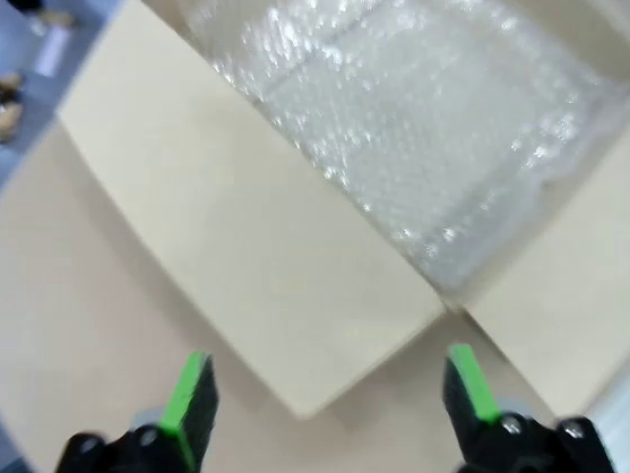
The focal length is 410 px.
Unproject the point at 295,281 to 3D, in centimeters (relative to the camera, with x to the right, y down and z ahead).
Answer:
(-1.2, 2.7, 24.9)

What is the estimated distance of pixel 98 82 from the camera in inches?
11.30

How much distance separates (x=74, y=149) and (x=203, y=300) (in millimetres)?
248

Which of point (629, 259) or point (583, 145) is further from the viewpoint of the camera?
point (583, 145)

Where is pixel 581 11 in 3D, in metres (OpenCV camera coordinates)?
(0.216, -0.185, 0.247)

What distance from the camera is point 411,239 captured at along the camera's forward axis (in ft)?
1.043

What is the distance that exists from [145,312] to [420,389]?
0.824 feet

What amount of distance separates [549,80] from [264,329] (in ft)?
1.037

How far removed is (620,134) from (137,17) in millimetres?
363

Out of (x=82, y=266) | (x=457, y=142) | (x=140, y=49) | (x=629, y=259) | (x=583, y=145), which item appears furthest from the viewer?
(x=82, y=266)

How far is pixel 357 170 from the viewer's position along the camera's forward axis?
0.330 meters

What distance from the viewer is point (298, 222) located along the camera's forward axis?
24.5 centimetres

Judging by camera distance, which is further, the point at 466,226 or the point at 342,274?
the point at 466,226

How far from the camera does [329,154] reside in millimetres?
335

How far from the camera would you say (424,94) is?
0.328m

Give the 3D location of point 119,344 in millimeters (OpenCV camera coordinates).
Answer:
(-186, 101, 349)

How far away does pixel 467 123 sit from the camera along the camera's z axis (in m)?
0.321

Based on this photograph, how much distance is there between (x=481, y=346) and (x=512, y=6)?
310 mm

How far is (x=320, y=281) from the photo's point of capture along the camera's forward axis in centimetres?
24.4

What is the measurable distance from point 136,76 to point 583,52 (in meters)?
0.371

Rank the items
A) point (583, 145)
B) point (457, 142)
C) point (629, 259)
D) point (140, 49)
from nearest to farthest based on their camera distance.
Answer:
point (629, 259) → point (583, 145) → point (140, 49) → point (457, 142)

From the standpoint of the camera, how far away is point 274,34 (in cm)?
34.9

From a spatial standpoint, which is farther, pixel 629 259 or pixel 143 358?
pixel 143 358
